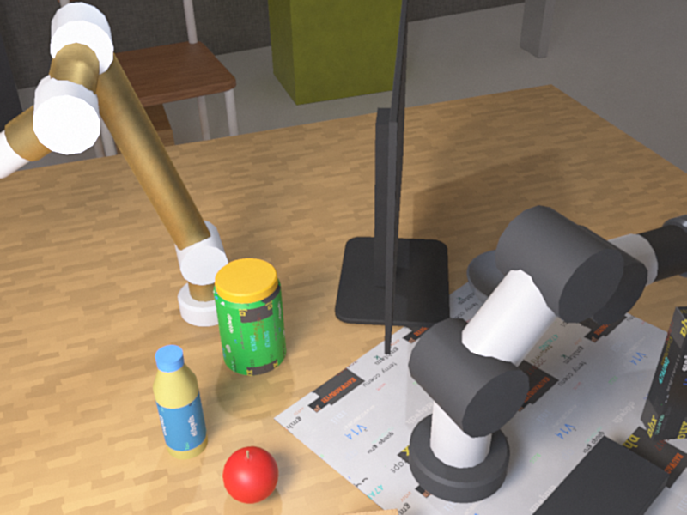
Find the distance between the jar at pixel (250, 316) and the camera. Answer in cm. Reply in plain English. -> 92.5 cm.
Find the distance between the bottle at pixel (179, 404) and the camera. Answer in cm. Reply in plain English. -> 82.6 cm.
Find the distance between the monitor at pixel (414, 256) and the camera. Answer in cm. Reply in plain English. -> 119.4 cm.
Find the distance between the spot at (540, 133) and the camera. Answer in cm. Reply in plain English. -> 157.5 cm.
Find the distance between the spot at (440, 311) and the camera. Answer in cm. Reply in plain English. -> 107.9 cm.
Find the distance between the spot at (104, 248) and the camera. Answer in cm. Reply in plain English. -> 124.6 cm.
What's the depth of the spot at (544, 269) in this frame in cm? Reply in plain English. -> 72.3 cm, roughly.
